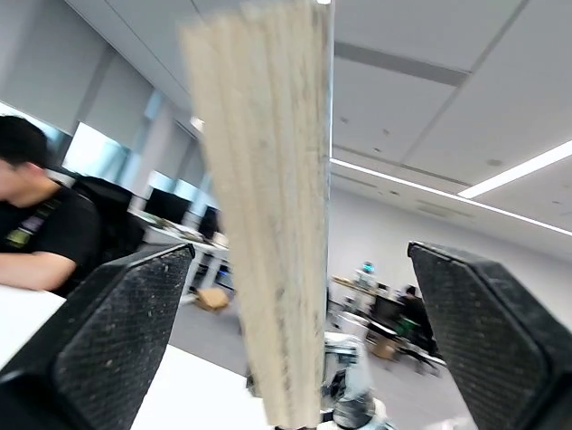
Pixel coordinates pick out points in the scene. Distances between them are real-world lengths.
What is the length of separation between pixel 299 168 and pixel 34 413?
0.267 feet

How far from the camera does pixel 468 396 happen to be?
63 mm

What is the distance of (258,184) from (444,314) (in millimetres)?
64

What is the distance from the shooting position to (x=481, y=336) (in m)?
0.057

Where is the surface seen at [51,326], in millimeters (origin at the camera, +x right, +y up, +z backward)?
(-44, -21, -51)

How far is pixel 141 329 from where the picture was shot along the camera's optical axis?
6.7 centimetres

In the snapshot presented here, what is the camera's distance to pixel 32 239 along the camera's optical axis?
900mm

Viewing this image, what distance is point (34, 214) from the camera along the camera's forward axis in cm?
93.8

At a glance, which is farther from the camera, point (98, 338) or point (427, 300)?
point (427, 300)

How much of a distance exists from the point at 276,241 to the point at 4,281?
103.4 centimetres

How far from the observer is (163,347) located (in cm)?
8.0

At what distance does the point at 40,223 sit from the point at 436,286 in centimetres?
119.8

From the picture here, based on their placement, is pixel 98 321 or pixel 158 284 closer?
pixel 98 321

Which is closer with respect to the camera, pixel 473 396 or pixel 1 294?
pixel 473 396

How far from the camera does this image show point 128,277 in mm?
65

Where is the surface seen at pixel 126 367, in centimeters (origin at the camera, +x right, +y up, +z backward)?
(-3.6, -3.4, -6.0)

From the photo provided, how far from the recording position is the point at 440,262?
0.076 m

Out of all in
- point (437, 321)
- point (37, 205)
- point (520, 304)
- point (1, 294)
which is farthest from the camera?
point (37, 205)

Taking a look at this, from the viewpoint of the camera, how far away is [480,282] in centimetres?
6.0

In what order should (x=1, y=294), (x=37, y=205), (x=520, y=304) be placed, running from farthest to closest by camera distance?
(x=37, y=205), (x=1, y=294), (x=520, y=304)

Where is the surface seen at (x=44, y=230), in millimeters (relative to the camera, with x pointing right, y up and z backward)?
(-766, -51, -895)

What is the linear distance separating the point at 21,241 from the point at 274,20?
1.191 meters

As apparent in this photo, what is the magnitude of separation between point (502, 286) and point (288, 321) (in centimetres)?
7.5
